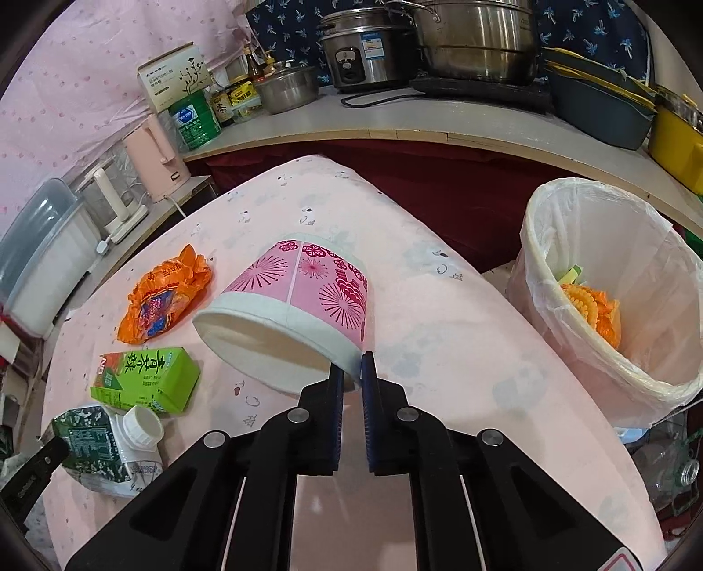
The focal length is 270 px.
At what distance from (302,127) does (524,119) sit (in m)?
0.39

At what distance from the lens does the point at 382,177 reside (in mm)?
512

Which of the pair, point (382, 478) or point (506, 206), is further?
point (506, 206)

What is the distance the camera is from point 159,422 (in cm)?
13.6

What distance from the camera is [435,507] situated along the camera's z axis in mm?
43

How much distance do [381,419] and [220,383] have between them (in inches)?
5.45

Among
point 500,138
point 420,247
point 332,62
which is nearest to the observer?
point 420,247

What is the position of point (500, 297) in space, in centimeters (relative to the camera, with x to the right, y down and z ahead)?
(9.8, 0.2, 16.3)

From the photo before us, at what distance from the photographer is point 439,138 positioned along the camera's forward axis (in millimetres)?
292

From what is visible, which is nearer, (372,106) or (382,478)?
(382,478)

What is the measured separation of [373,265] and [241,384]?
12.7 cm

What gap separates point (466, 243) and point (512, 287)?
0.34 metres

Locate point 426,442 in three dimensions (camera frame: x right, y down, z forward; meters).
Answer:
(0.020, 0.040, 0.064)

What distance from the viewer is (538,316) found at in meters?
0.15

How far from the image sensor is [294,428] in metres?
0.07

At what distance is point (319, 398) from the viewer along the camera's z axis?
90mm

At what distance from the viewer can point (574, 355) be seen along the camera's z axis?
12.3 cm

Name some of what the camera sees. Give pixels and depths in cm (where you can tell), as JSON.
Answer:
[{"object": "pink paper cup", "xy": [298, 307], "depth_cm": 11.3}, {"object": "lined bin", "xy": [615, 302]}, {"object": "table", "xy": [439, 307], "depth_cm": 16.5}]
